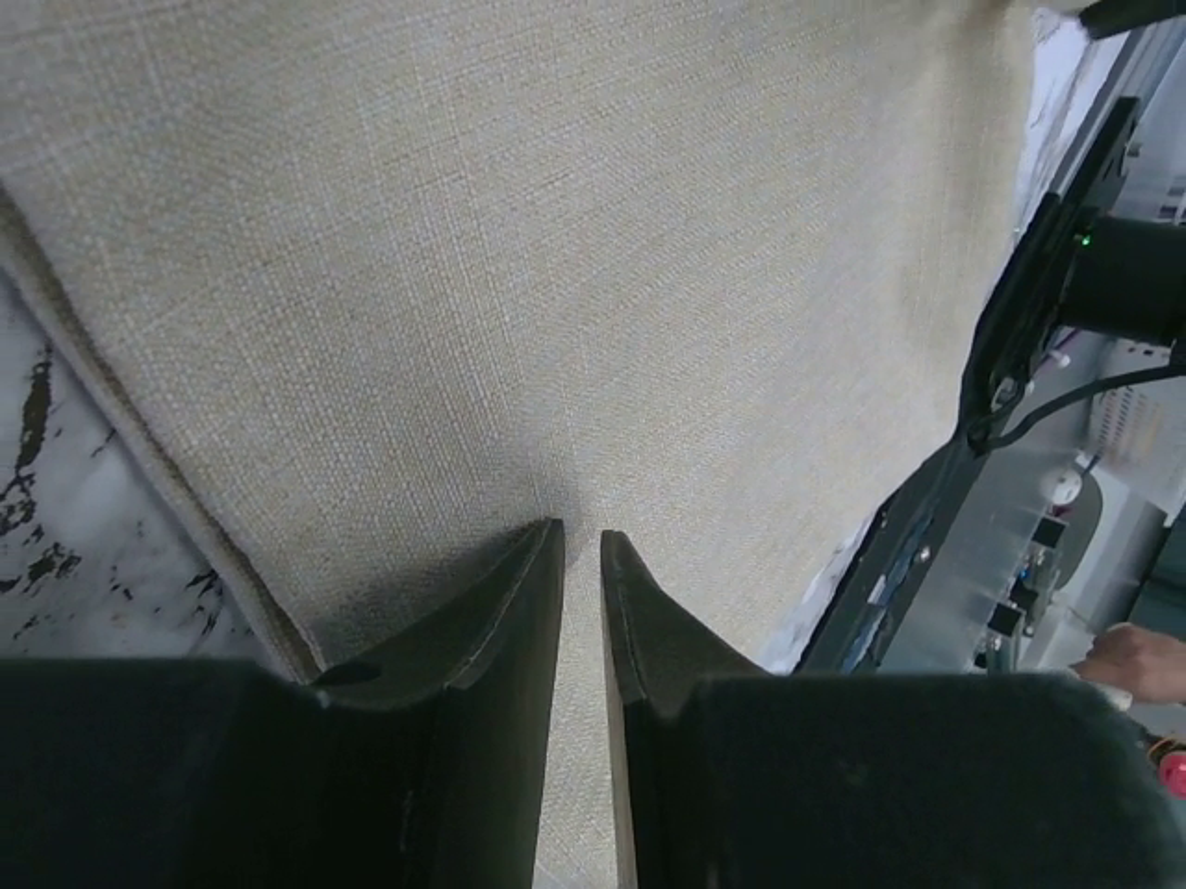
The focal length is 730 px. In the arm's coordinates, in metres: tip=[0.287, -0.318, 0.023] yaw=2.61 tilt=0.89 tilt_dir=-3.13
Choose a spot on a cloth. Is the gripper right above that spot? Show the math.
Cloth: at (404, 278)
Where the gripper would land: (563, 542)
Offset right in the picture: about -0.028 m
Offset up in the picture: about 0.059 m
Picture right, in the arm's axes = (cos(yaw), sin(yaw)) = (cos(2.61), sin(2.61)) = (-0.862, 0.507)
Picture up, in the arm's axes = (-sin(yaw), cos(yaw)) = (-0.507, -0.862)
Move = offset right * picture right + offset up * picture up = -0.028 * (-0.862, 0.507) + 0.059 * (-0.507, -0.862) = (-0.006, -0.065) m
Goal = tip + move = (0.287, -0.318) + (-0.006, -0.065) = (0.281, -0.383) m
Distance to move = sqrt((-0.006)^2 + (-0.065)^2) = 0.065 m
Lined up (within 0.02 m)? 0.065 >= 0.02, so no
